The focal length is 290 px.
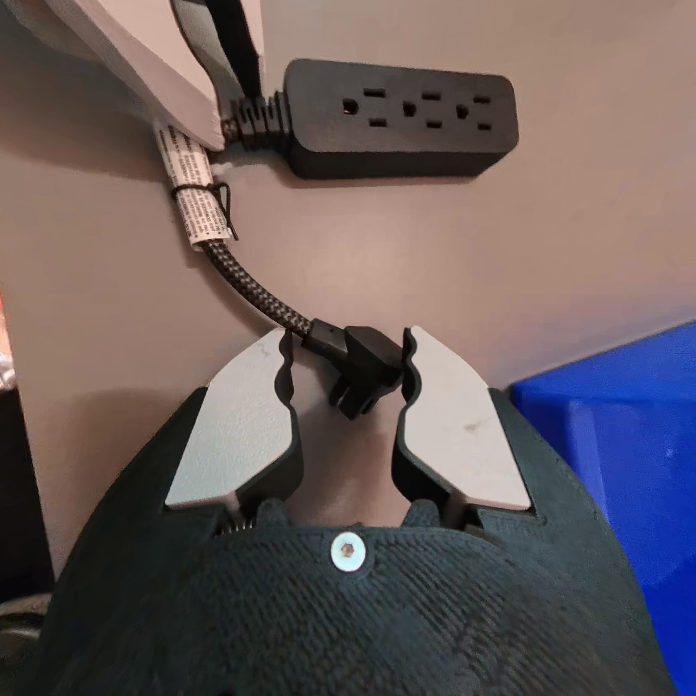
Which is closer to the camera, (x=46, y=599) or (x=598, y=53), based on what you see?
(x=46, y=599)

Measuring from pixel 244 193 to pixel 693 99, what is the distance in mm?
341

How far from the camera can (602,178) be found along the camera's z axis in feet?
0.66

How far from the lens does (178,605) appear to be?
0.04 m

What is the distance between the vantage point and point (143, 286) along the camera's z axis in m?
0.13

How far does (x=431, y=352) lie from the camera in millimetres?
108

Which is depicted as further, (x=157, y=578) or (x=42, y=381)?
(x=42, y=381)

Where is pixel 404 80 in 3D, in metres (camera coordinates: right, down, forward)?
(0.026, -0.123, 0.135)

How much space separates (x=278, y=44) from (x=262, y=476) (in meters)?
0.19

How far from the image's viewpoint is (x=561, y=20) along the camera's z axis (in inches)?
7.31

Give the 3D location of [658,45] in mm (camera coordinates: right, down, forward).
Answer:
(222, -217, 209)

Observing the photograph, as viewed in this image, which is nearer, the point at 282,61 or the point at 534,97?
the point at 282,61

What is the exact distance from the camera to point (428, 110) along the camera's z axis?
138 millimetres

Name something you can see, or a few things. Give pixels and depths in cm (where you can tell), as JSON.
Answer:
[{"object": "angular plug", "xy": [363, 361], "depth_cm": 12.6}, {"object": "power strip", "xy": [399, 116], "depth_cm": 13.4}, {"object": "braided cord", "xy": [260, 297]}]

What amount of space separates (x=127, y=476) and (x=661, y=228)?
0.34 metres

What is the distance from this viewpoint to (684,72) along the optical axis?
0.22 meters

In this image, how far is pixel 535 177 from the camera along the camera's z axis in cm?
18.5
